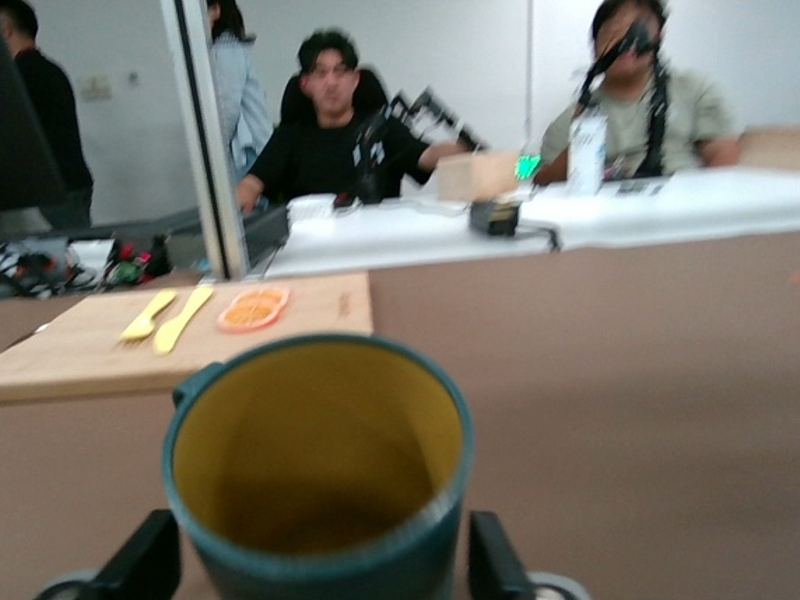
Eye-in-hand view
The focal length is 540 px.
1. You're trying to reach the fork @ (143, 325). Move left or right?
Left
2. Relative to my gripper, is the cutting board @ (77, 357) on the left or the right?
Left
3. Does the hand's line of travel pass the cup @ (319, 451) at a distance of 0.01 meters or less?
No
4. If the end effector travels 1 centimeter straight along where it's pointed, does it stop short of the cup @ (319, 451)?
Yes
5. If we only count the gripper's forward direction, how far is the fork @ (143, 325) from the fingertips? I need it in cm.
~33.4 centimeters
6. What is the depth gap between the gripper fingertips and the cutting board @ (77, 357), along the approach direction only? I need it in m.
~0.289 meters
